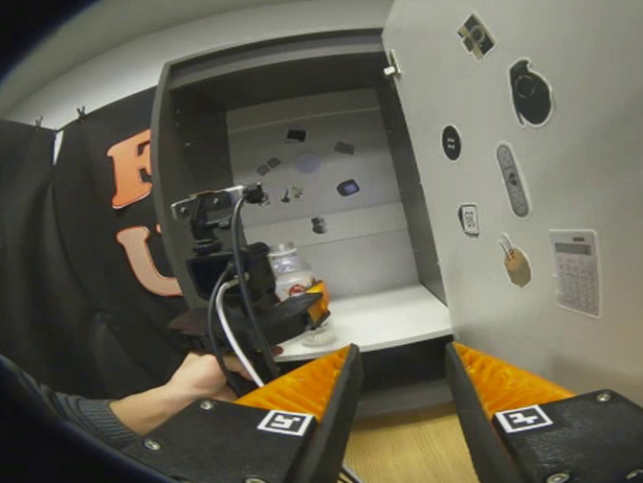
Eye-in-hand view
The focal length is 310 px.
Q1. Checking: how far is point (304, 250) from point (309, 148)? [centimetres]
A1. 30.4

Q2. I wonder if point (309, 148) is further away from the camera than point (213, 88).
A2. Yes

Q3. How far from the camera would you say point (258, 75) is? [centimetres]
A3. 49.7

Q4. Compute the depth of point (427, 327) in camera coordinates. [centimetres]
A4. 50.3

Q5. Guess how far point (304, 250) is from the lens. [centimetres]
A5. 81.0

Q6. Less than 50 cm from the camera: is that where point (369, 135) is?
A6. No

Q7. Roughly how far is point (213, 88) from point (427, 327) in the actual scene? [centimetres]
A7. 65.6

